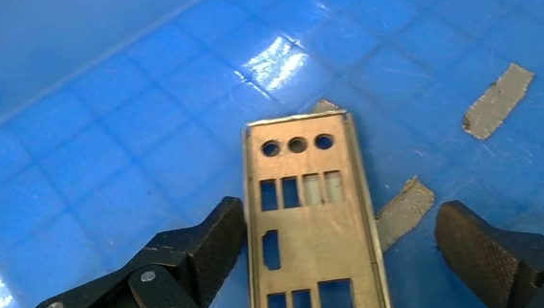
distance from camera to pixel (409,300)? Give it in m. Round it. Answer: The camera is 0.16 m from pixel (409,300).
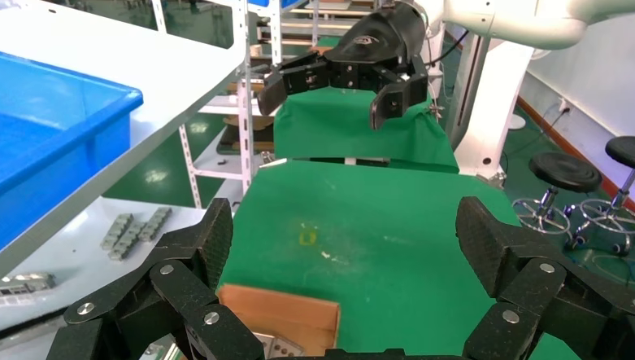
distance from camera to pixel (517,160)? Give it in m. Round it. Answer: The camera is 2.65 m from pixel (517,160).
